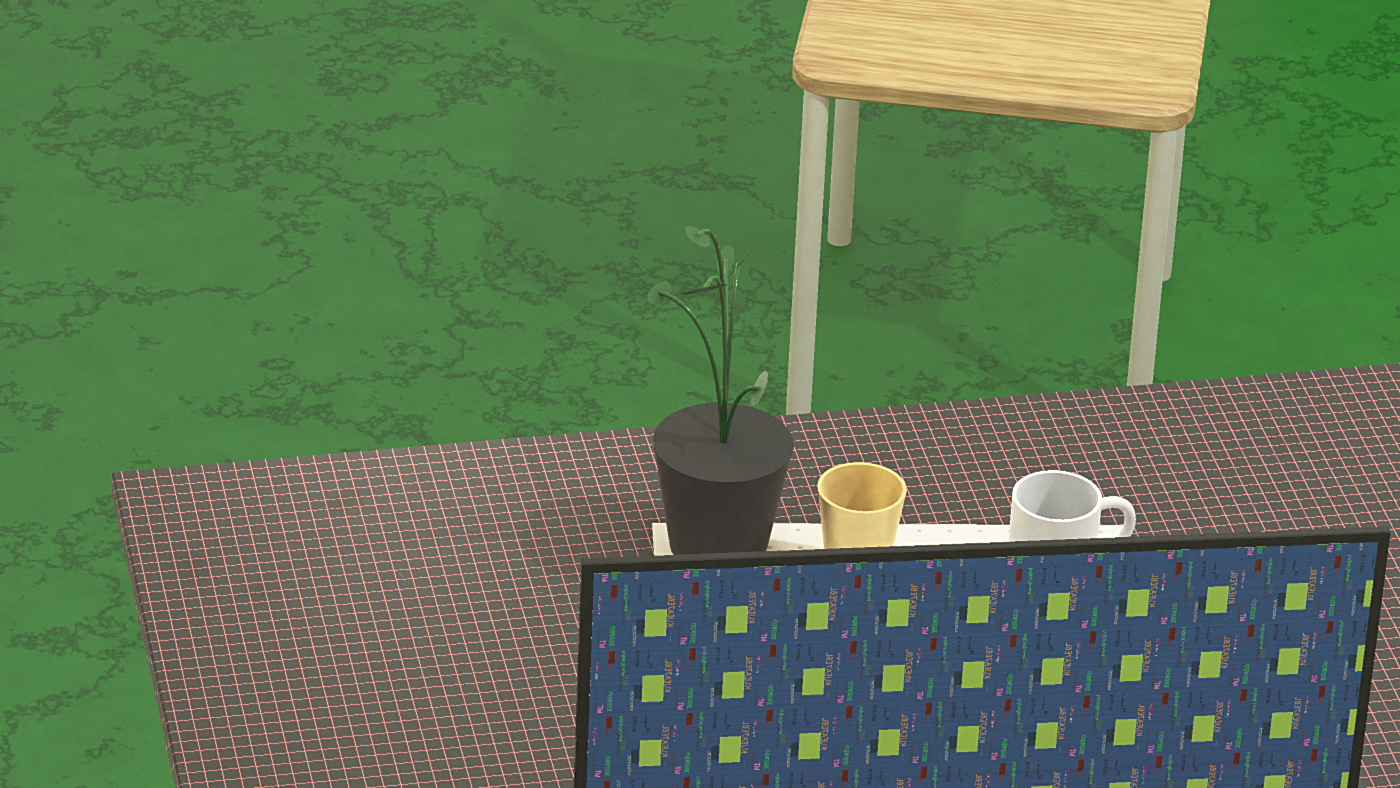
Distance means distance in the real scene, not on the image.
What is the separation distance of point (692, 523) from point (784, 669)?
732 mm

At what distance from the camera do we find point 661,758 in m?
4.443

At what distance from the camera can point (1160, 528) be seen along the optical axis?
5.252m

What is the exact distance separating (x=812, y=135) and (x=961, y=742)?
1.996 metres

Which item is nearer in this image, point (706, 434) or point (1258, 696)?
point (1258, 696)

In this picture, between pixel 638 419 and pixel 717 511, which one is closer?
pixel 717 511

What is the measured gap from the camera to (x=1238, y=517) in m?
5.271

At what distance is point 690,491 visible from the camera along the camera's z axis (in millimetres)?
5106

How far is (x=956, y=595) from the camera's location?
439.0 cm

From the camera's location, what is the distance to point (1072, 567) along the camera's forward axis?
438.9cm

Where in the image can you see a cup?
[860,505]

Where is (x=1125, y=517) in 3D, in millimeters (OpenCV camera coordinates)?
(376, 109, 5170)

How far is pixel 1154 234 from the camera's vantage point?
20.978ft

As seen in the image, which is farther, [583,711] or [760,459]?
[760,459]

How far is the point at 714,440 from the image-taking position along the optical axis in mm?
5140

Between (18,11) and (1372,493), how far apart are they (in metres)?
2.525

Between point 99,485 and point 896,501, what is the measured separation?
1543 mm

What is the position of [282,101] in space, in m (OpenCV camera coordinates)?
(-0.510, -0.357, 7.137)
